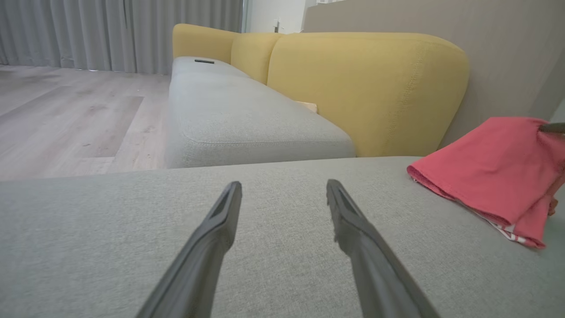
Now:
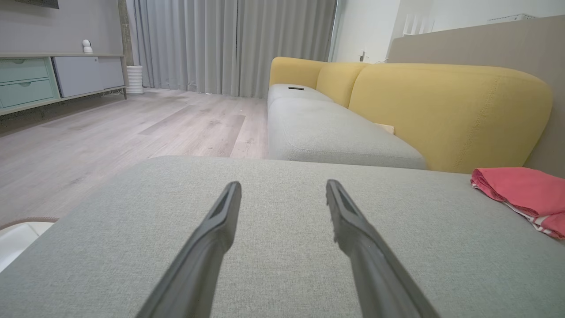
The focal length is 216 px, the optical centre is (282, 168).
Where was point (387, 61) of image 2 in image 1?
[303, 31]
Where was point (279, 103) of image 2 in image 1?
[179, 80]
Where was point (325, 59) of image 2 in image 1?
[238, 29]
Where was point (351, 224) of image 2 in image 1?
on the gripper
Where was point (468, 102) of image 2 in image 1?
[394, 73]
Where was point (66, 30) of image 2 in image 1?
out of view
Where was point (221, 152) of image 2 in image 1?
[104, 149]
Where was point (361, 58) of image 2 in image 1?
[276, 29]
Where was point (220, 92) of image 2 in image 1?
[109, 69]
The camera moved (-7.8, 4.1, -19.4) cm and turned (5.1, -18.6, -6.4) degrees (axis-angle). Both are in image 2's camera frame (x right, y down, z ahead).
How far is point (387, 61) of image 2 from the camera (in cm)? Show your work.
Same point in image 1: (303, 31)
Lens distortion: small
Without the rotation = (303, 31) rotated by (-5.1, 18.6, 6.4) degrees = (391, 52)
Shift in y = 52 − 61 = -9 px, too small to triangulate
Estimated depth ≈ 179.6 cm
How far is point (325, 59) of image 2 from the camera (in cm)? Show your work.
Same point in image 1: (238, 29)
Lens distortion: small
Without the rotation = (238, 29) rotated by (-5.1, 18.6, 6.4) degrees = (323, 55)
Shift in y = 55 − 59 = -4 px, too small to triangulate
Estimated depth ≈ 358.0 cm
